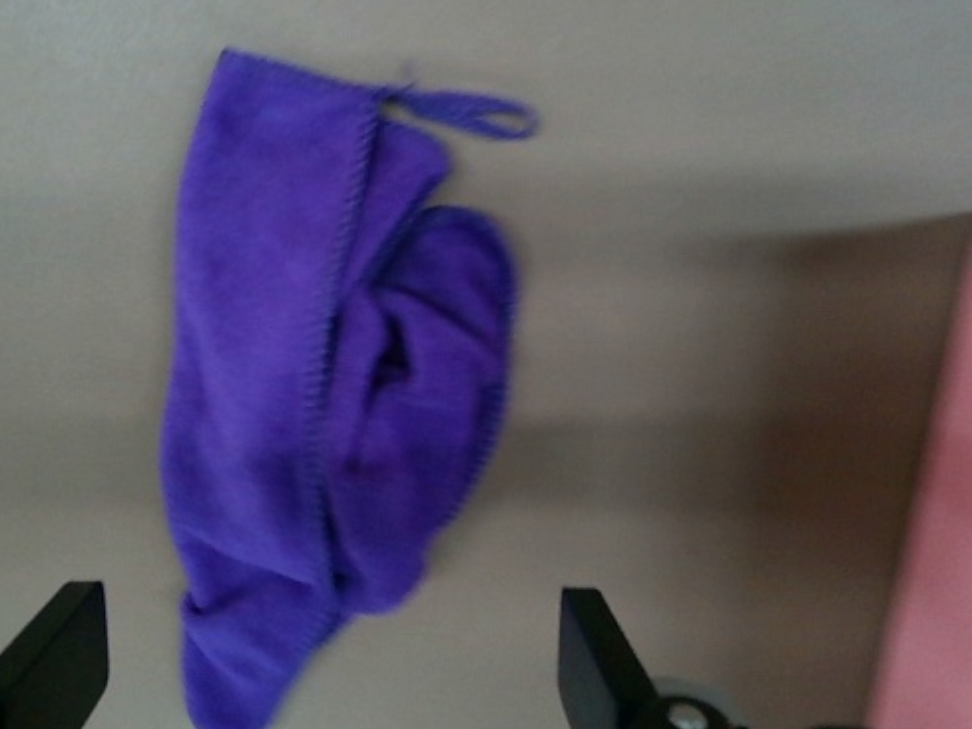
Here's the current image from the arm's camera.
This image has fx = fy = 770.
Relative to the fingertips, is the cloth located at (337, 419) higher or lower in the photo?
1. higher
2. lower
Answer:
1.
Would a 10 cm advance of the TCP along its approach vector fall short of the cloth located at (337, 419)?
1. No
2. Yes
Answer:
1.
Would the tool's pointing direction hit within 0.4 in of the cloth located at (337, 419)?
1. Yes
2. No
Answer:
2.
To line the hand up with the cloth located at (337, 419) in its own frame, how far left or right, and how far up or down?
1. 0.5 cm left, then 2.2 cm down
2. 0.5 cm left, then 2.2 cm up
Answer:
2.
